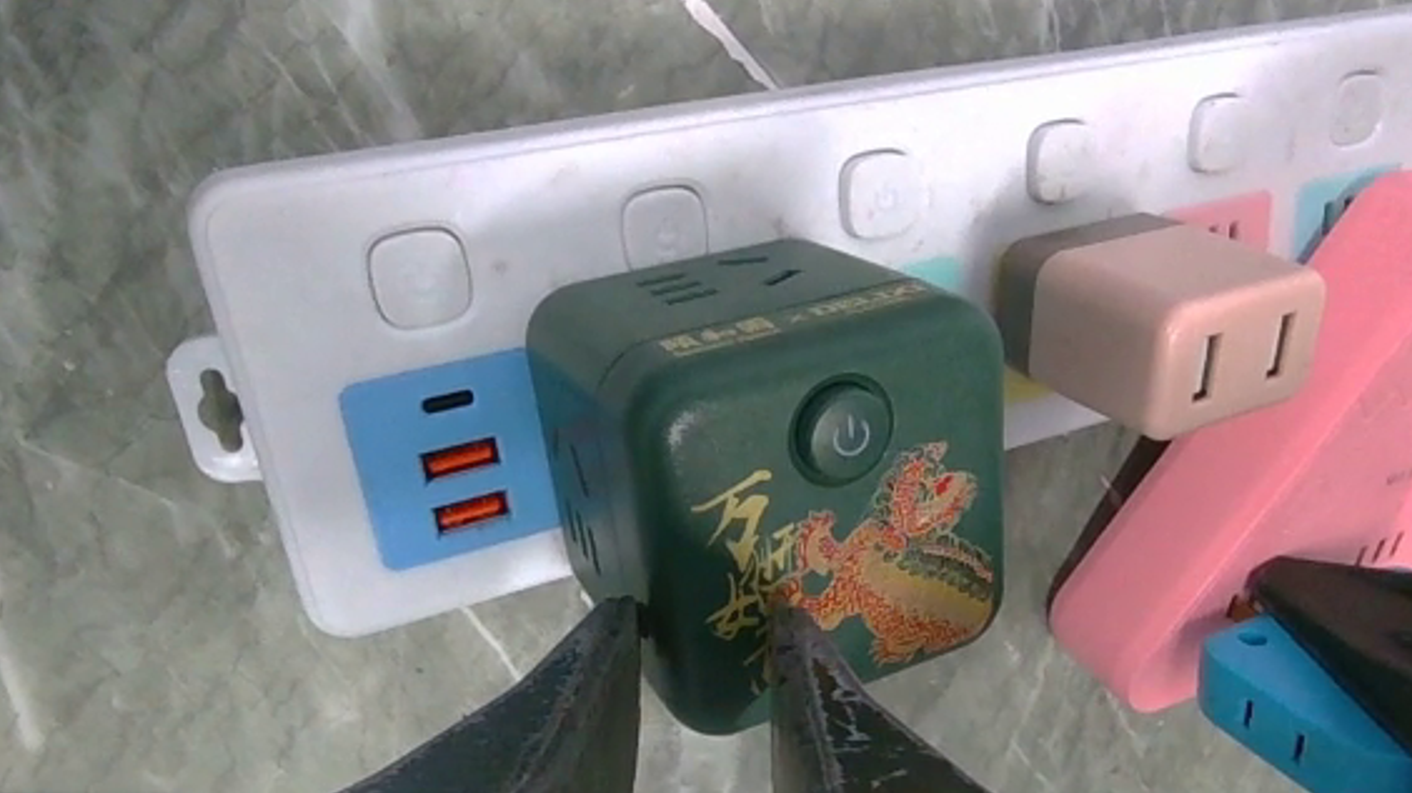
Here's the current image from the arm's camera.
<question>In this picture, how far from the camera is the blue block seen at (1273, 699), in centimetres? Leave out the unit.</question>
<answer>21.3</answer>
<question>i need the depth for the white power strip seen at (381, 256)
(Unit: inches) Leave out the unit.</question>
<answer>6.5</answer>
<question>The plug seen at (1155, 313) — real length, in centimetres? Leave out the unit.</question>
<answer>5.8</answer>
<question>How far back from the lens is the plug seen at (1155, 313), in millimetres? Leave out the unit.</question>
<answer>179</answer>
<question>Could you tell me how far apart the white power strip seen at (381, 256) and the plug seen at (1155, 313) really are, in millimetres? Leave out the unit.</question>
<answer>125</answer>
